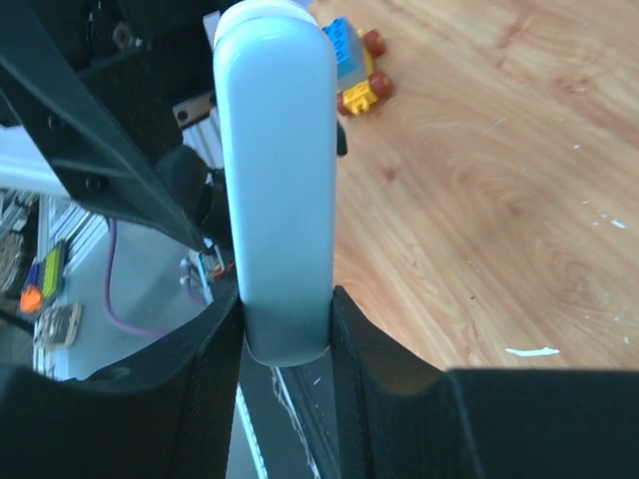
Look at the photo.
Check: point (370, 137) nearer than 69 centimeters to camera? True or false? Answer: True
Give me the direct distance from point (54, 375) to point (370, 137). (in centimeters) Answer: 68.0
Which lies at a shorter distance from the camera: point (54, 375) or point (577, 233)? Answer: point (577, 233)
